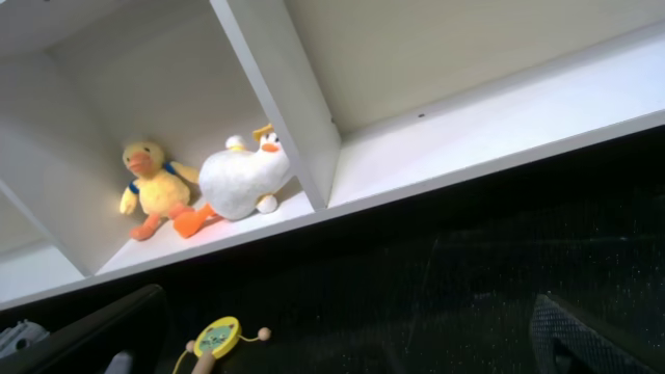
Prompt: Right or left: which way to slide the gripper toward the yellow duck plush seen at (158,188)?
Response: Left.

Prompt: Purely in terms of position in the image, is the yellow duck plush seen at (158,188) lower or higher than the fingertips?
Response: Higher.

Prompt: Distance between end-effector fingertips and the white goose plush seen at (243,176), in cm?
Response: Roughly 26.7 cm.

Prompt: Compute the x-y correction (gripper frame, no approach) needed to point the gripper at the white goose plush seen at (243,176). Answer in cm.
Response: Left by 9.3 cm; down by 7.4 cm.

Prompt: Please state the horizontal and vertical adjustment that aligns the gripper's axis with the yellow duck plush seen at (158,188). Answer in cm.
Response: Left by 23.4 cm; down by 13.4 cm.

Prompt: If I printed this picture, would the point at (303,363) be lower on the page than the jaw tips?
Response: Yes.

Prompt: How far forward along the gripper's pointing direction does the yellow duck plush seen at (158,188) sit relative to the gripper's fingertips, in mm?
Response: Roughly 322 mm.

